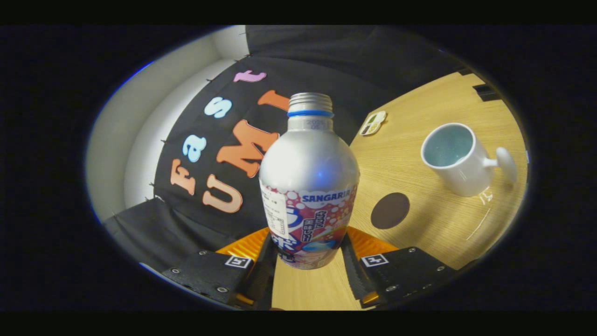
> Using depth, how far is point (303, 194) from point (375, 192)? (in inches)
10.5 in.
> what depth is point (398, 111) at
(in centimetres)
32.5 cm.
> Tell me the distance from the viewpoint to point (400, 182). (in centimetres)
22.8 cm.
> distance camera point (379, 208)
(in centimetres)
25.1 cm.
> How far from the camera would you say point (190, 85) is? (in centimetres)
68.9 cm.
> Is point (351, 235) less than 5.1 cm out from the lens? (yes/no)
No.
